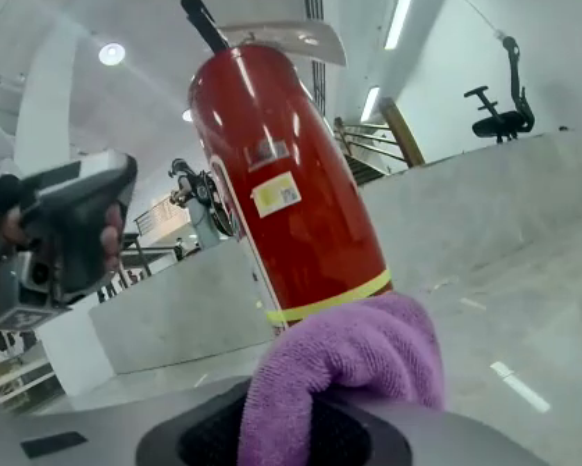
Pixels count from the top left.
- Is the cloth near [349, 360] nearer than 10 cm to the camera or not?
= Yes
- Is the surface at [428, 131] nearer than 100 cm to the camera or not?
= No
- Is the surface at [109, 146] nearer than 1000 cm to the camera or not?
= Yes
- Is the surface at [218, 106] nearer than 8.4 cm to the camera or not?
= No
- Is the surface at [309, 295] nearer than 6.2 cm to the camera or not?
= No
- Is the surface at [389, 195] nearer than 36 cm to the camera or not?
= No
